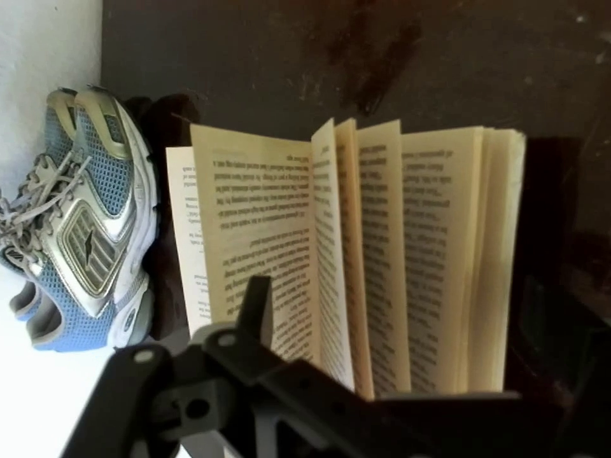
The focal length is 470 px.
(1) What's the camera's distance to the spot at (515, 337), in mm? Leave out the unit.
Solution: 207
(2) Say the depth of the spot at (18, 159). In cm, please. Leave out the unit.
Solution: 58.5
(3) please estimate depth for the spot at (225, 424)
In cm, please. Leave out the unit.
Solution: 11.6
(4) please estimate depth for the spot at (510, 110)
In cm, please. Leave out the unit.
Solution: 20.1
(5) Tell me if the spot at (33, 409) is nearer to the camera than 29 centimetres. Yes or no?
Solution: No.
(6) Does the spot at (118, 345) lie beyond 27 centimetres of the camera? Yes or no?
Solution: Yes.
